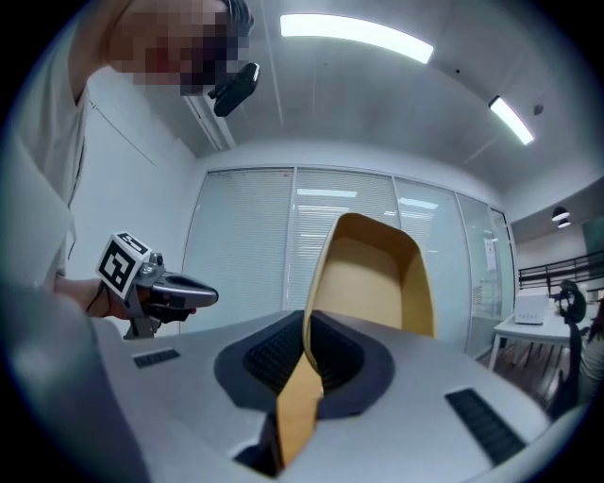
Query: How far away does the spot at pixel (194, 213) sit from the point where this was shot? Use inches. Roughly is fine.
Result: 52
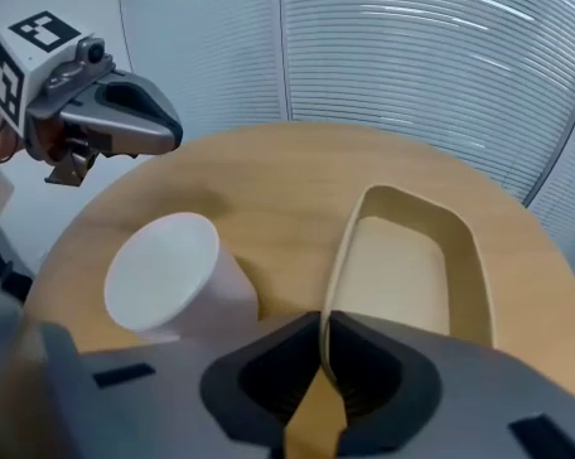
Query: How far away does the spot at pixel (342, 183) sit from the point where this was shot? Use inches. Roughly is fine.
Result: 12
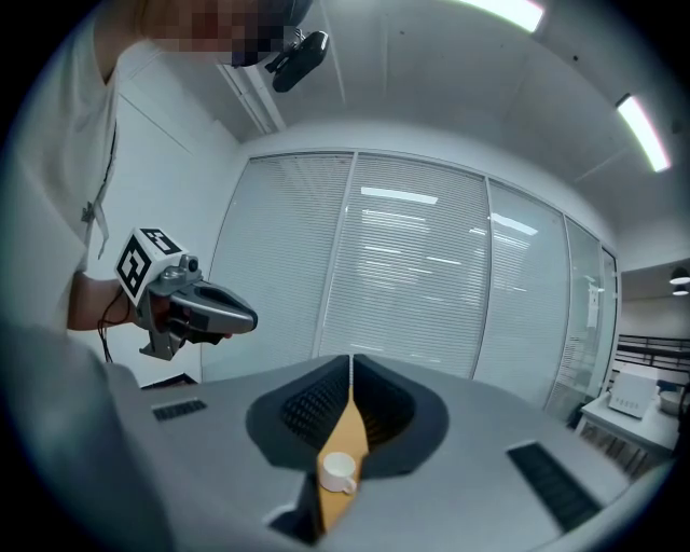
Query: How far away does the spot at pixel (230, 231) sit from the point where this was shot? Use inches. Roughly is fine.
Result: 47
